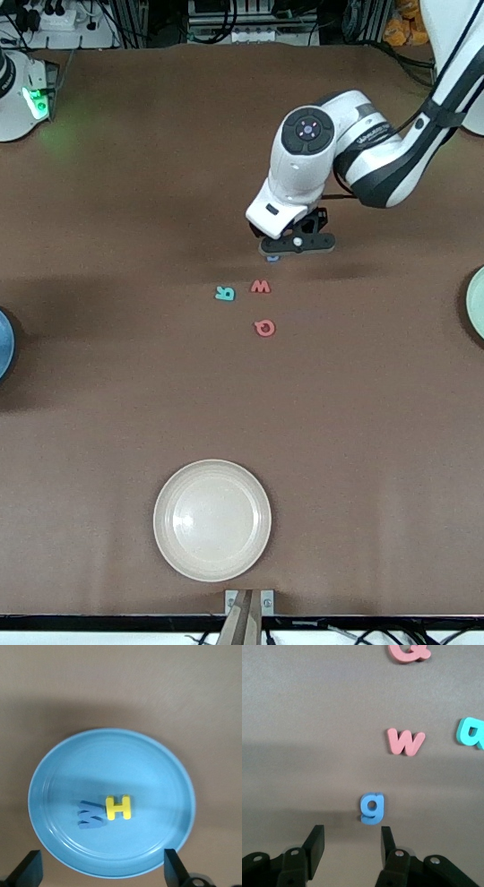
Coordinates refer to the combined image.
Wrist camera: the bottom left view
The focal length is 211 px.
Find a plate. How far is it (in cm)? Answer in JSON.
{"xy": [160, 770], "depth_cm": 24.7}
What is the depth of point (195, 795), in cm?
26.5
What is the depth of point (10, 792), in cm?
27.4
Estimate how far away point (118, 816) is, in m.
0.27
